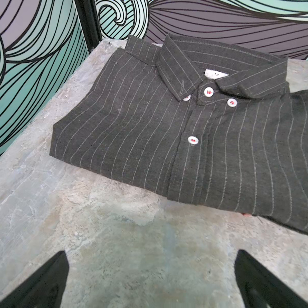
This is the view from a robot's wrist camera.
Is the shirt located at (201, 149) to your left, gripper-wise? no
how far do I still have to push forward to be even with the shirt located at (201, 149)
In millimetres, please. 96 mm or so.
